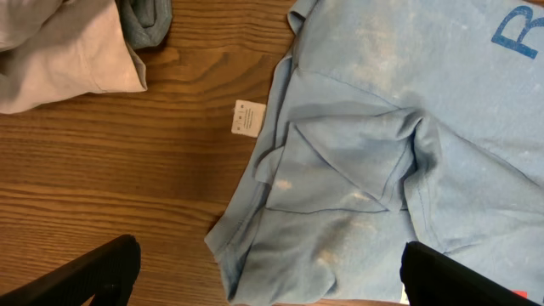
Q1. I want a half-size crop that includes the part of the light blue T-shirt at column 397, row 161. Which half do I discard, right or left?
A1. Left.

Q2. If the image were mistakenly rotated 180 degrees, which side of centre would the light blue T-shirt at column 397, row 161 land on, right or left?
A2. Left.

